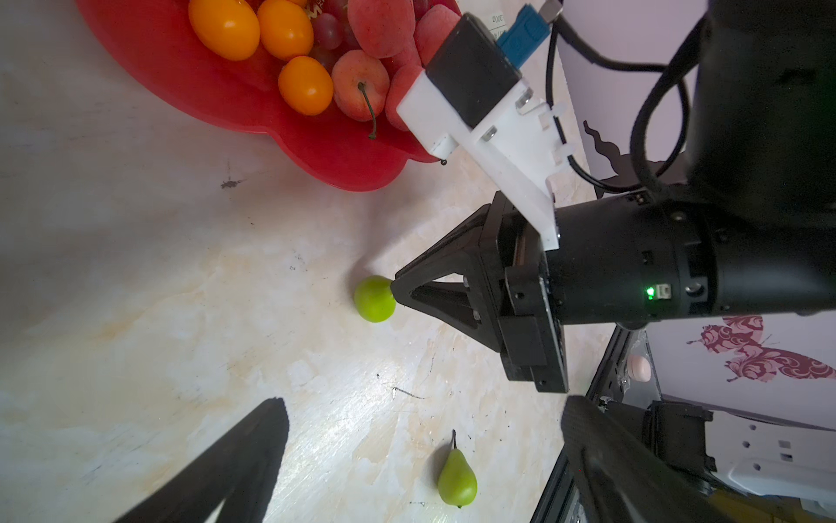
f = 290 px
Pushing the red fruit bowl at (x=227, y=93) from its left side in the image, would it travel toward the edge or the middle of the photo?
Answer: the middle
If a level laser beam moves upward across the image from its bottom, which of the green fruit at (x=375, y=302) or the orange ball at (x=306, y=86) does it cross first?
Answer: the green fruit
To approach the orange ball from its side facing away from the gripper, should you come in from the right or left, in the camera's view?
Answer: left
Does a band rising from the image's bottom edge touch the orange ball before it touches the green fruit at (x=375, y=302)?
Answer: no
Which vertical edge of the frame is the closest one to the red fruit bowl at (x=227, y=93), right or left?
Answer: left
